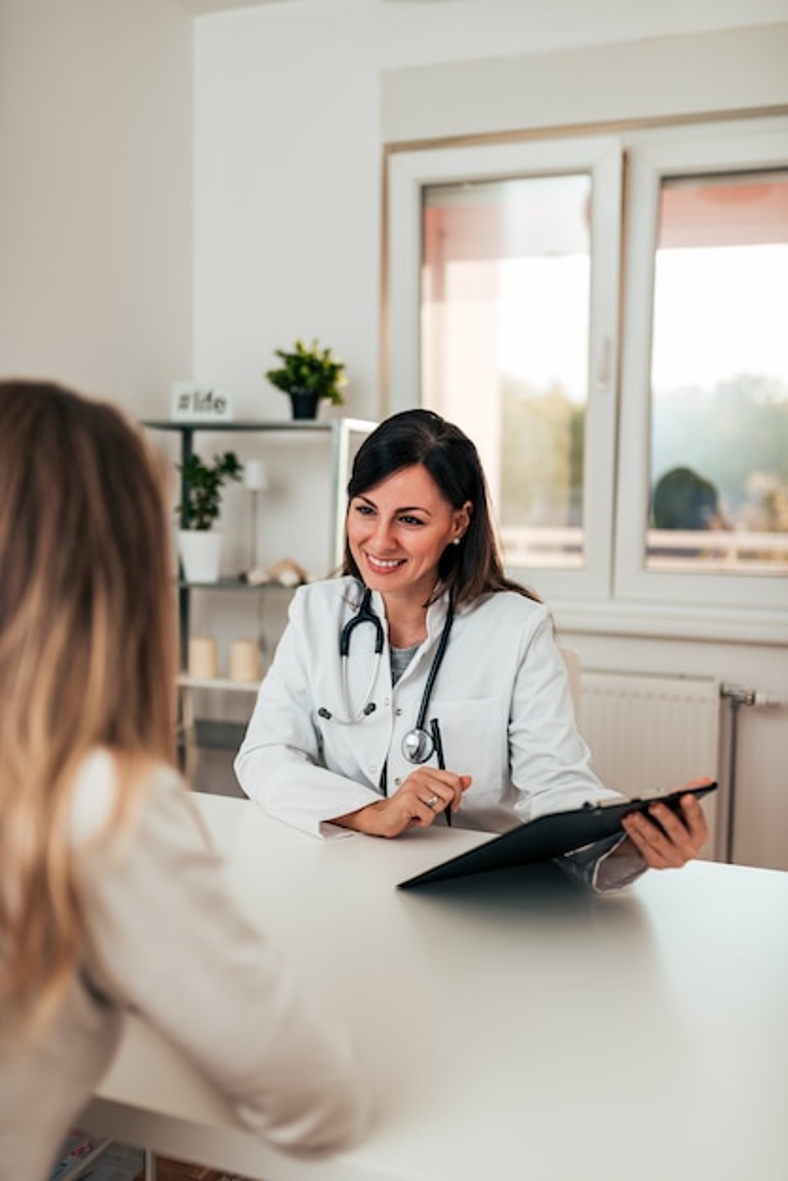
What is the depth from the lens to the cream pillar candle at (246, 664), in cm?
305.9
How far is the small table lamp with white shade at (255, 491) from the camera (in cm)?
319.8
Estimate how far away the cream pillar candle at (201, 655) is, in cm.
309.6
